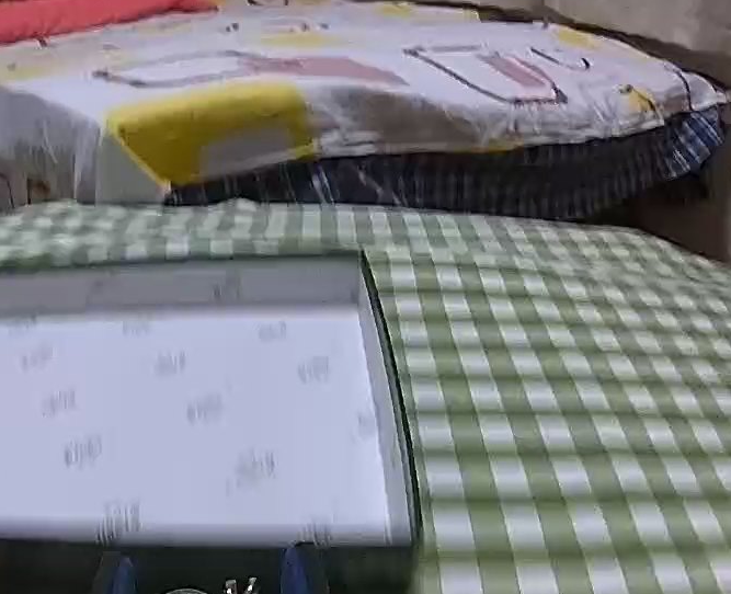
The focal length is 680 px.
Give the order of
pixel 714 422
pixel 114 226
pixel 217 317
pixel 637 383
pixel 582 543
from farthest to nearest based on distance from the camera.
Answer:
pixel 114 226 > pixel 217 317 > pixel 637 383 > pixel 714 422 > pixel 582 543

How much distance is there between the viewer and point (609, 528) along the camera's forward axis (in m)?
0.25

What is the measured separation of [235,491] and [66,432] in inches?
3.57

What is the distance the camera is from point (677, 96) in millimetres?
1285

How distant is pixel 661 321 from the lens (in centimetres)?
41.0

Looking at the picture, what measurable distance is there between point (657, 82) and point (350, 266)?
3.890 feet

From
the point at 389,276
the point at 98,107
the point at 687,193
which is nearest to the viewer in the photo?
the point at 389,276

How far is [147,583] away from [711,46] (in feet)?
5.30

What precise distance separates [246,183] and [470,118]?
355 mm

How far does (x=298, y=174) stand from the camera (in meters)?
0.71

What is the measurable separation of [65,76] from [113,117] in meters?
0.32

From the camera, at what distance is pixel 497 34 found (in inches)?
54.62

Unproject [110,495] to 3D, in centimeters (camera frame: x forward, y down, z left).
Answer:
(24.6, 7.9, 10.1)

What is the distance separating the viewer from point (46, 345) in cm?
34.4

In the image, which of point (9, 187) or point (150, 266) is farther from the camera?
point (9, 187)

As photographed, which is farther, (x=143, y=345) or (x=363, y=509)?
(x=143, y=345)

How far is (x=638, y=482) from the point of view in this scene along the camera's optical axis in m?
0.27

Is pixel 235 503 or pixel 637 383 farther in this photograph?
pixel 637 383

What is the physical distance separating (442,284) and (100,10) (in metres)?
2.01

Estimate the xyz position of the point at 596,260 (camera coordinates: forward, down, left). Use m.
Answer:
(0.517, -0.034, -0.186)

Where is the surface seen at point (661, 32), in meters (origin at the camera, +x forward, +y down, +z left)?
(1.424, -0.646, -0.738)

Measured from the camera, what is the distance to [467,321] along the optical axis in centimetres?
38.8

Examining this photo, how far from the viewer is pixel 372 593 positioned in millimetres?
210
